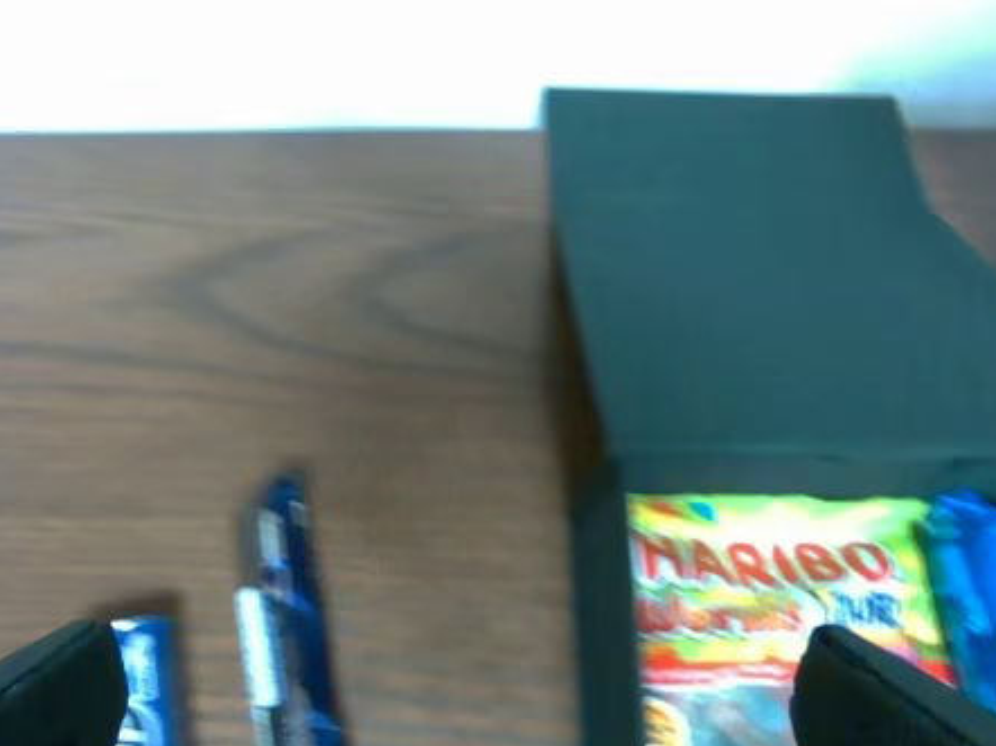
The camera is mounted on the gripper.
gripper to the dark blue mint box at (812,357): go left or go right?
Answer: right
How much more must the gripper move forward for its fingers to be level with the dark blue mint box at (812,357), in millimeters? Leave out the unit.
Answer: 189
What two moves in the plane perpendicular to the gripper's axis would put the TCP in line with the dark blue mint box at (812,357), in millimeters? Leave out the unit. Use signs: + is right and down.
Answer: [138, 35]
